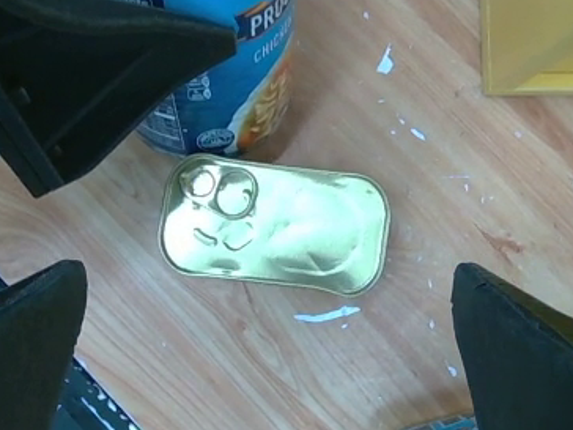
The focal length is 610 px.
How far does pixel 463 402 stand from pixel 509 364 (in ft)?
0.74

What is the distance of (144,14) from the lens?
0.18 m

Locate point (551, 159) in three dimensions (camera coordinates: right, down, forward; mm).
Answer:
(143, -30, 326)

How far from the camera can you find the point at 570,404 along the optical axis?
8.8cm

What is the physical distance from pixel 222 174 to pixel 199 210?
19mm

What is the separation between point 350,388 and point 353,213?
0.332ft

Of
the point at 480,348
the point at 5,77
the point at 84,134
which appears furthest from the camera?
the point at 84,134

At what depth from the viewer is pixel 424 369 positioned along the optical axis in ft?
1.05

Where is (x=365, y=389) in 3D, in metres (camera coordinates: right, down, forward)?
(0.041, 0.091, 0.320)

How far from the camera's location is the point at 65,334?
141 mm

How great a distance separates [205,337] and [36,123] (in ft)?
0.56

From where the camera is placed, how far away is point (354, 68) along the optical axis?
1.074 feet

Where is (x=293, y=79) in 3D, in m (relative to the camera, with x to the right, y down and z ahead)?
(0.004, -0.073, 0.327)

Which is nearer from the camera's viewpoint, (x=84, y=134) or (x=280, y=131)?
(x=84, y=134)

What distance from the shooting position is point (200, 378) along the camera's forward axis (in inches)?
12.57

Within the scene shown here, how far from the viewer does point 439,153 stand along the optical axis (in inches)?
12.82

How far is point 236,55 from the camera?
0.23m

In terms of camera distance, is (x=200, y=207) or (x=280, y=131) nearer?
(x=200, y=207)

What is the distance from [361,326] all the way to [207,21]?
7.21 inches

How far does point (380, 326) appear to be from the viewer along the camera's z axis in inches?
12.66

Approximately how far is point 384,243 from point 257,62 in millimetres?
99

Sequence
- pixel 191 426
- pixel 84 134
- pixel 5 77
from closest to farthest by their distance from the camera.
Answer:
pixel 5 77 → pixel 84 134 → pixel 191 426
